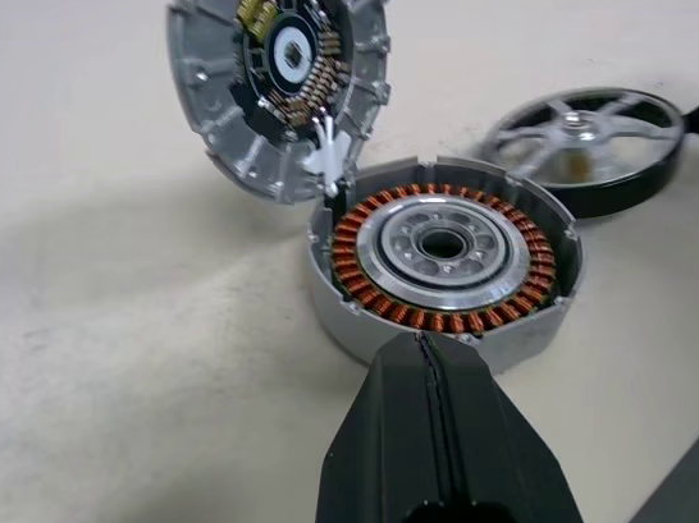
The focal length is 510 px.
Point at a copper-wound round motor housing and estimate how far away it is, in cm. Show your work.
Position in the image: (451, 247)
Opposite edges: (309, 252), (580, 273)
Size in pixels = √((580 - 309)² + (273 - 252)²) = 272 px
Actual size ≈ 9.0 cm
Depth = focal length · actual size / size in pixels = 510 · 9.0 / 272 = 16.9 cm
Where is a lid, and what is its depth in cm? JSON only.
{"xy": [283, 90], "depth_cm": 16.0}
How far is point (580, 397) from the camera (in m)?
0.16
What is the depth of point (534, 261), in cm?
17.2
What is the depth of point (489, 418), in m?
0.07
